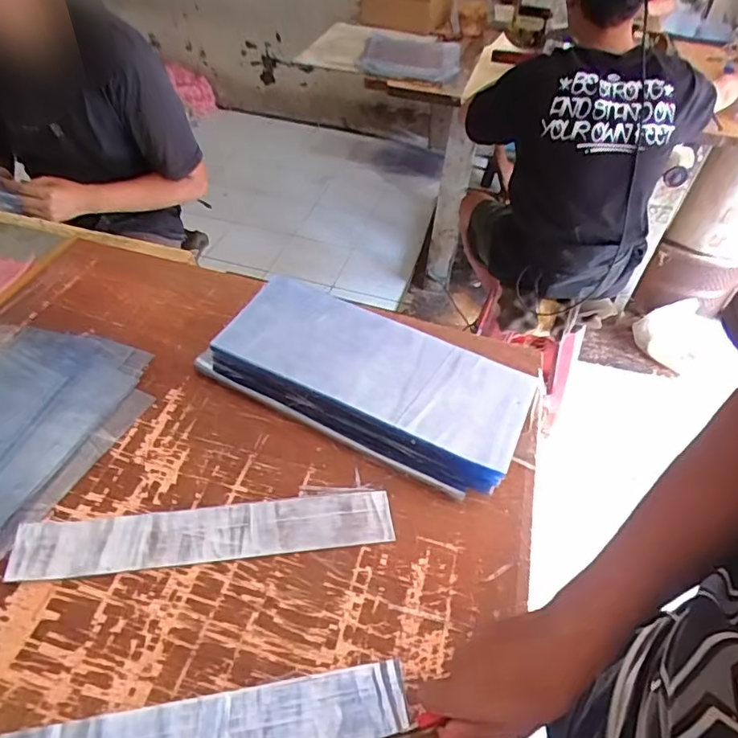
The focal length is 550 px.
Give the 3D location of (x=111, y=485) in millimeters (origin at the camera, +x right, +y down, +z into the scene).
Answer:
(-284, 129, 601)

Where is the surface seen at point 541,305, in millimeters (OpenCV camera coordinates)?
(436, -162, 1381)

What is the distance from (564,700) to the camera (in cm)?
39.4

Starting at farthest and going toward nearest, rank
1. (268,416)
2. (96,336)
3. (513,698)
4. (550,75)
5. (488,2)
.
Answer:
(488,2) > (550,75) > (96,336) > (268,416) > (513,698)

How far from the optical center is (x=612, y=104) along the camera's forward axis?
1.111 metres

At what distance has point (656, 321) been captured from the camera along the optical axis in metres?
2.173

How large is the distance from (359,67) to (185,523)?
4.949 ft

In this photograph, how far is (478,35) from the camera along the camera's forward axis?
1861 millimetres

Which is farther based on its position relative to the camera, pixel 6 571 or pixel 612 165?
pixel 612 165

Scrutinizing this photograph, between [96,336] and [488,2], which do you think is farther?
[488,2]

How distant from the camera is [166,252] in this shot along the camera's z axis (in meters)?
0.933

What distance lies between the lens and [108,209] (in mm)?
1229

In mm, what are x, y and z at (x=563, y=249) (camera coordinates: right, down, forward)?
(460, -283, 1295)

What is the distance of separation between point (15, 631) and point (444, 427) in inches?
18.01

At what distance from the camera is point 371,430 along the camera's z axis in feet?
2.084

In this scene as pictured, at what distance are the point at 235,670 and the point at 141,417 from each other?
0.317m

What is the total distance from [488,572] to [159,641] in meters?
0.328

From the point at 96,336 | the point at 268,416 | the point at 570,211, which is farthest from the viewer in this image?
the point at 570,211

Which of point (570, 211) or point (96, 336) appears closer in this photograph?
point (96, 336)

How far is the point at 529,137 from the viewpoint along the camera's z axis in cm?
117.6

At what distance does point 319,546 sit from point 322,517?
0.109ft

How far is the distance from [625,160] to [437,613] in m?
1.027

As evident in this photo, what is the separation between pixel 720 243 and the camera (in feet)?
6.657
